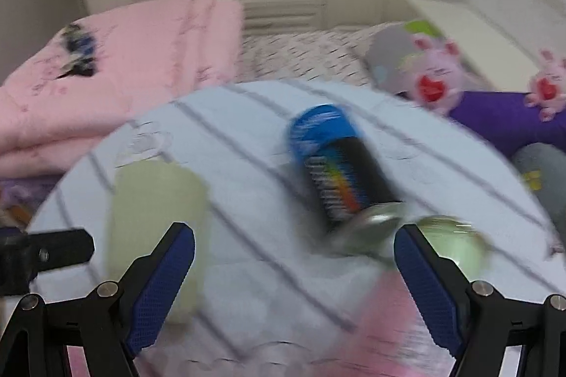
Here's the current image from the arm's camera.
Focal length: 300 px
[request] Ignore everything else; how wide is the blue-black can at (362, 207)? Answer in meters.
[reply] approx. 0.051 meters
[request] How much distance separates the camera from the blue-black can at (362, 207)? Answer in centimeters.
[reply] approx. 18.9 centimeters
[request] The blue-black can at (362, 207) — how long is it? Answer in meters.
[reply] approx. 0.123 meters
